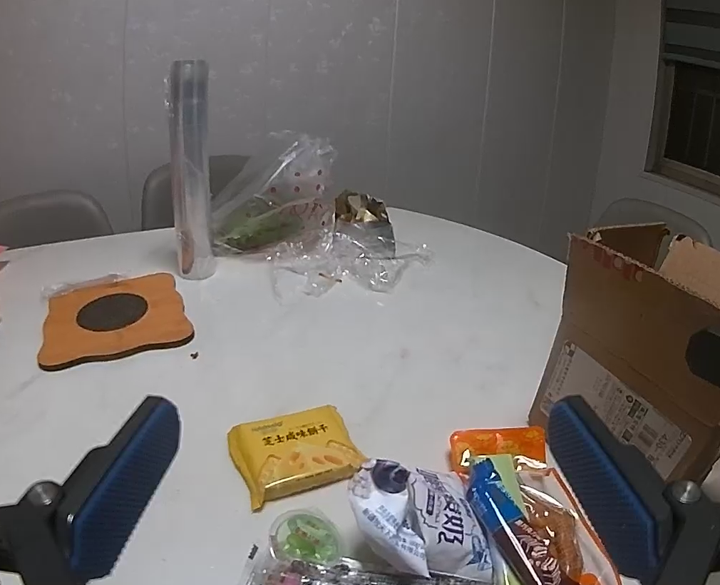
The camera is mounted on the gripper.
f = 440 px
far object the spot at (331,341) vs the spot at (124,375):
The spot at (331,341)
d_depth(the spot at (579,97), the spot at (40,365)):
1.24 m
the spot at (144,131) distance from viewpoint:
1.01 m
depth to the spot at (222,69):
1.03 m
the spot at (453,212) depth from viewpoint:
1.58 m
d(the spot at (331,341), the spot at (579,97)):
1.76 m
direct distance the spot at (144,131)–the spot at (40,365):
0.85 m
